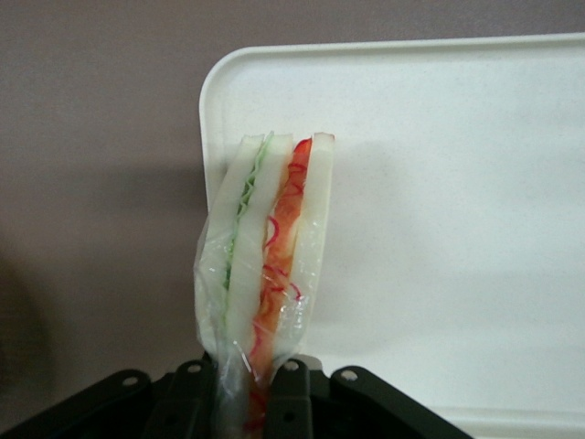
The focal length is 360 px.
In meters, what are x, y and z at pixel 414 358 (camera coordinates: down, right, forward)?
(0.098, 0.088, 0.259)

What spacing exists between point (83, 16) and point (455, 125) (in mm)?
241

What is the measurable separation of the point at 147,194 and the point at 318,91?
5.35 inches

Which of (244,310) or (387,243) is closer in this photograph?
(244,310)

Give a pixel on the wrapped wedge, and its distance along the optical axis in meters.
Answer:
[267, 264], 0.138 meters

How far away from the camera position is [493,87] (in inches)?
8.21

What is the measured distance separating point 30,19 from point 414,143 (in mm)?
254

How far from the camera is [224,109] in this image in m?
0.23

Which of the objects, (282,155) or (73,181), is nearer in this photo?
(282,155)

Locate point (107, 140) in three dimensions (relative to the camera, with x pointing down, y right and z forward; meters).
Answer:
(-0.057, -0.128, 0.240)

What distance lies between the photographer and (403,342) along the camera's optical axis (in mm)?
257

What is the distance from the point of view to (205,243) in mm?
146

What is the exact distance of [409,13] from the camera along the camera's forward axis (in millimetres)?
204

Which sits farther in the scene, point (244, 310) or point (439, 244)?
point (439, 244)

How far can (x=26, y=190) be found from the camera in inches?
10.04

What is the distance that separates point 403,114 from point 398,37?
1.74 inches

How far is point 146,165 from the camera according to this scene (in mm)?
242

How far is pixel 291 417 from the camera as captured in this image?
86 mm
